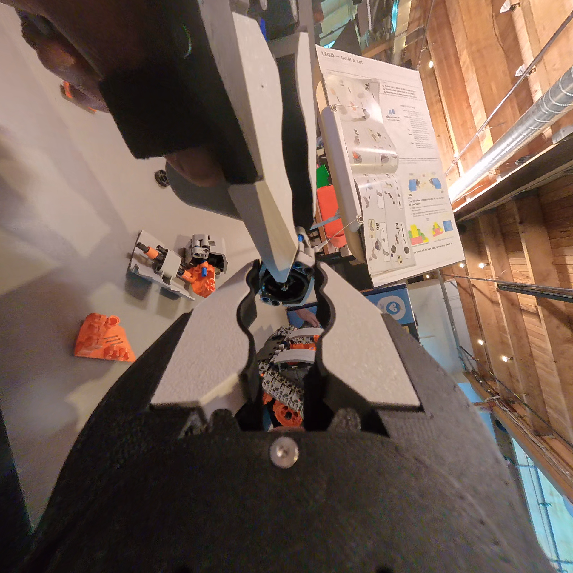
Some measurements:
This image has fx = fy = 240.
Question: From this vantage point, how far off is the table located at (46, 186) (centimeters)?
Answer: In camera coordinates, the table located at (46, 186) has a depth of 15.2 cm.

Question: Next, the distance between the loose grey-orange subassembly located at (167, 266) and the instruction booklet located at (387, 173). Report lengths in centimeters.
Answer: The actual distance between the loose grey-orange subassembly located at (167, 266) and the instruction booklet located at (387, 173) is close to 43.9 cm.

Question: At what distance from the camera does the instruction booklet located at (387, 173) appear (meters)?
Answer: From where the picture was taken, the instruction booklet located at (387, 173) is about 0.463 m away.

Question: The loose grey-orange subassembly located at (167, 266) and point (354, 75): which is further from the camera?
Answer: Ranking the loose grey-orange subassembly located at (167, 266) and point (354, 75) by depth, the farther comes out as point (354, 75).

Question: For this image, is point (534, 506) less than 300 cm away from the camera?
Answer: No

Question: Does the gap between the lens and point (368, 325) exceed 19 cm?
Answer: No

